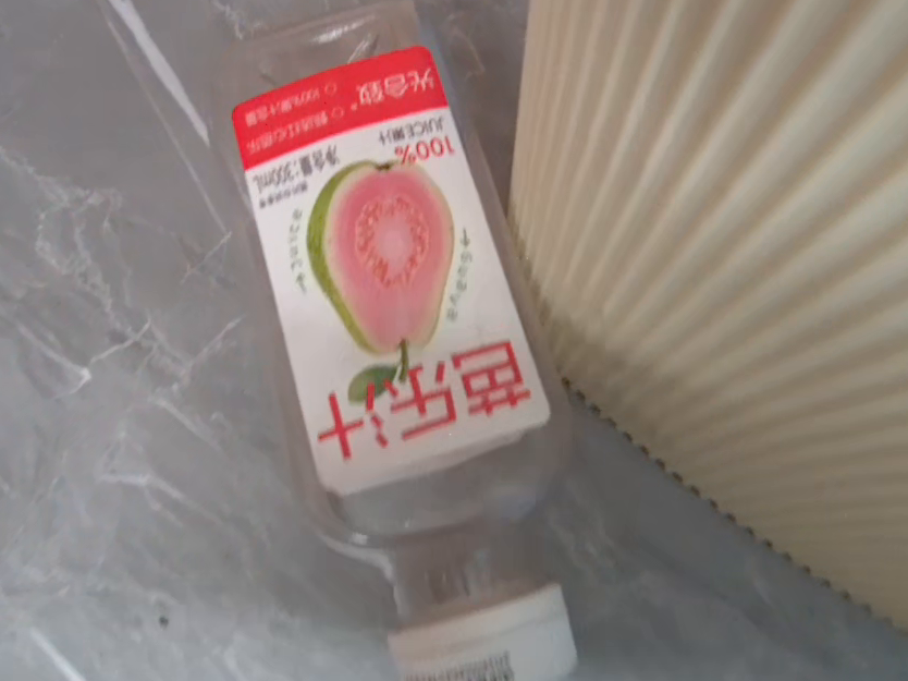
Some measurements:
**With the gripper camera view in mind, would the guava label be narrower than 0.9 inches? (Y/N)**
N

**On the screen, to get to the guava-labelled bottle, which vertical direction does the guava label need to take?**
Down

